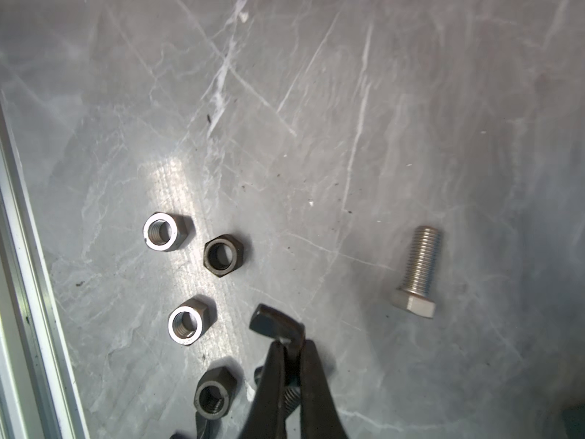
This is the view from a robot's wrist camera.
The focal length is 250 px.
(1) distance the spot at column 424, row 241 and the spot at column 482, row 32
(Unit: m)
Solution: 0.140 metres.
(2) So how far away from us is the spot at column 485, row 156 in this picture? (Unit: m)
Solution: 0.162 metres.
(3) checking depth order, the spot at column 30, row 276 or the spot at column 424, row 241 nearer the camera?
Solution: The spot at column 424, row 241.
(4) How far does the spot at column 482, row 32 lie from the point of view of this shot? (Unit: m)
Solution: 0.163 metres.
